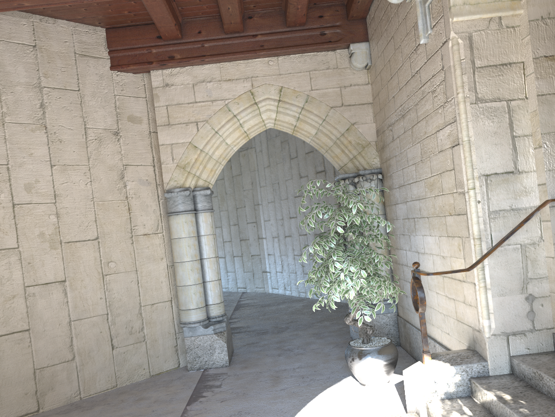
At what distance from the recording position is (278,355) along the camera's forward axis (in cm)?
484

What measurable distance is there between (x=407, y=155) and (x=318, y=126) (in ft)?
4.11

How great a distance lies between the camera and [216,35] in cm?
455

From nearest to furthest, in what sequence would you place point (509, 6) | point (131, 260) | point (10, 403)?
1. point (509, 6)
2. point (10, 403)
3. point (131, 260)

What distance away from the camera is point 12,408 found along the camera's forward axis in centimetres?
379

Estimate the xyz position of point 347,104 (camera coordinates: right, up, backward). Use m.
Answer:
(0.69, 1.24, -4.71)

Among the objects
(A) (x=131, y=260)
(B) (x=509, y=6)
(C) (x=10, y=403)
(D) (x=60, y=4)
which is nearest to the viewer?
(B) (x=509, y=6)

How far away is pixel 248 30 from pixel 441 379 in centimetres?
351

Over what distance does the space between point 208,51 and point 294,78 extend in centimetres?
85

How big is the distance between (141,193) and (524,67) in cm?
339

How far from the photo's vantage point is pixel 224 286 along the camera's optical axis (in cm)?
1074

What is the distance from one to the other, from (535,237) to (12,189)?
3823 millimetres

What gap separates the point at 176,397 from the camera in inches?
154

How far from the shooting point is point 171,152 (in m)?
4.68

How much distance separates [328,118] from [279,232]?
4481 mm

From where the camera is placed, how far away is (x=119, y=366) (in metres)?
4.39

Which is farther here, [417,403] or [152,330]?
[152,330]

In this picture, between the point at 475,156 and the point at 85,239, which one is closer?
the point at 475,156

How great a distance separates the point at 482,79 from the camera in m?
2.70

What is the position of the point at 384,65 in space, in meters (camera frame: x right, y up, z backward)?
(0.92, 1.42, -4.14)

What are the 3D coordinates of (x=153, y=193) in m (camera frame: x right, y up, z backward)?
(-1.23, 0.37, -4.75)

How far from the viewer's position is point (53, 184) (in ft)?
13.5

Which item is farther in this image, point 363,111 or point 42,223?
point 363,111
